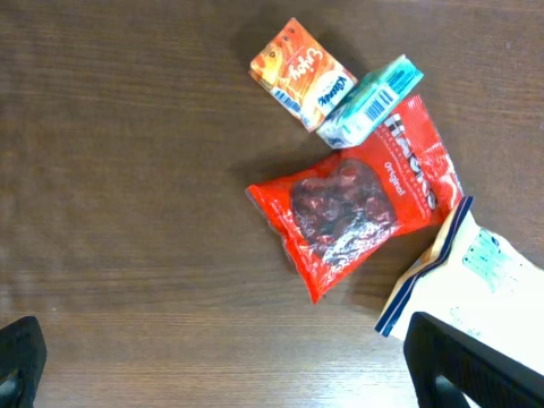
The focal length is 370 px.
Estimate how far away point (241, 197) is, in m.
0.323
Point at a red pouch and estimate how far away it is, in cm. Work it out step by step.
Position in the image: (379, 192)
Edges: (284, 243), (445, 147)
Apparent size = sqrt((445 - 284)**2 + (243 - 147)**2) = 187 px
Physical size ~ 15.6 cm
Depth = focal length * physical size / apparent size = 370 * 15.6 / 187 = 30.9 cm
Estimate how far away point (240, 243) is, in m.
0.325
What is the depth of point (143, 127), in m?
0.312
